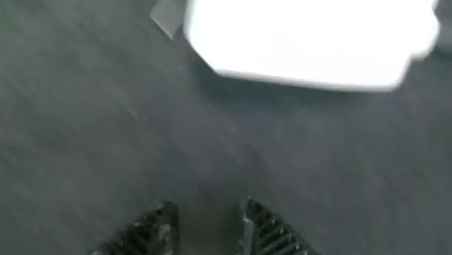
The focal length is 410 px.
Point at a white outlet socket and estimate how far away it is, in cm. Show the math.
Pixel: (312, 16)
Edge pixels: (184, 19), (438, 19)
Size in pixels = 438 - 184 = 254 px
Real size ≈ 6.7 cm
Depth = focal length · real size / size in pixels = 410 · 6.7 / 254 = 10.8 cm
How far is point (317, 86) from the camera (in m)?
0.12
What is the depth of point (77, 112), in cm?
12.2
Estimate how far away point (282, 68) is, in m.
0.11
